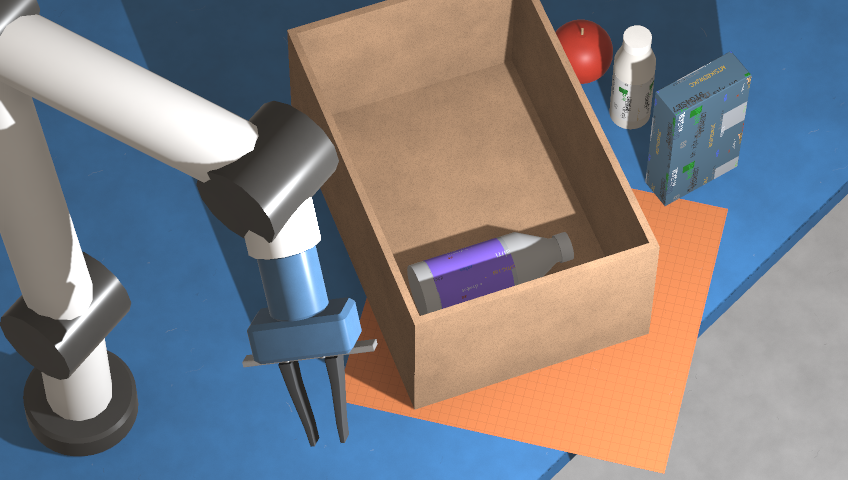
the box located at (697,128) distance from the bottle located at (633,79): 0.11 meters
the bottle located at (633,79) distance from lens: 3.40 meters
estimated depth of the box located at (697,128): 3.33 meters
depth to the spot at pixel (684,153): 3.35 meters
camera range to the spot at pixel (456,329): 3.18 meters
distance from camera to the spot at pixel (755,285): 4.15 meters
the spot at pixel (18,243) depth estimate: 2.99 meters
